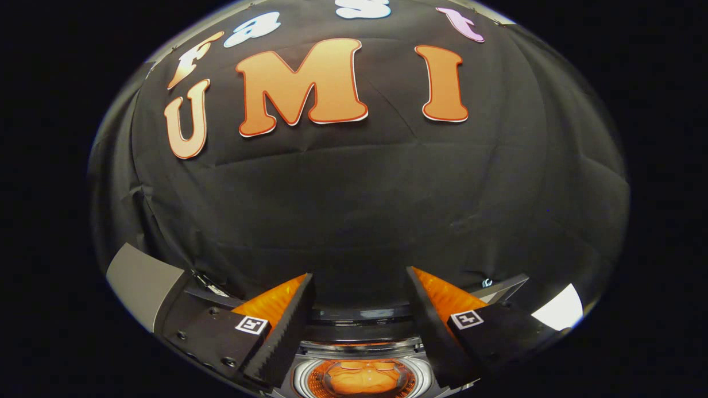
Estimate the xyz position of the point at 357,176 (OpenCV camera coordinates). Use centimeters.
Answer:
(1.0, -7.6, 55.5)

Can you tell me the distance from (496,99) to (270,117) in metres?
0.76

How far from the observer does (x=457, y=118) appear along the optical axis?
18.60 inches

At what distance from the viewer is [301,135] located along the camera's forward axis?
0.49 meters

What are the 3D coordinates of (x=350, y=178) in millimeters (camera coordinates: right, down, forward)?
(-10, -71, 557)

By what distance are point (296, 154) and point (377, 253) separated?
49.9 centimetres

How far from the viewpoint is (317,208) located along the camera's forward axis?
0.60 m

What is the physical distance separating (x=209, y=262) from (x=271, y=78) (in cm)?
104.0

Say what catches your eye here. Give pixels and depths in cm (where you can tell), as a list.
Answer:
- washing machine [362, 356]
- booth wall [359, 219]: 62.1 cm
- grey panel [140, 282]

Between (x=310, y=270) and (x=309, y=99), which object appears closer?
(x=309, y=99)

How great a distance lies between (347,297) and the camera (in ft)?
2.74

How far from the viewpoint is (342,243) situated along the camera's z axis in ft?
2.17

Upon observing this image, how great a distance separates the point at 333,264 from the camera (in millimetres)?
712

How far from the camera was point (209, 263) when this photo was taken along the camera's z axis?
763mm

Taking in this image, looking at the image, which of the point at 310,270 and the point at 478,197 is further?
the point at 310,270

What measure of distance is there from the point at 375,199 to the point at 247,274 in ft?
2.54

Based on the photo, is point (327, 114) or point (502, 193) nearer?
point (327, 114)

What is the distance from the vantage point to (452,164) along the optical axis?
546 millimetres
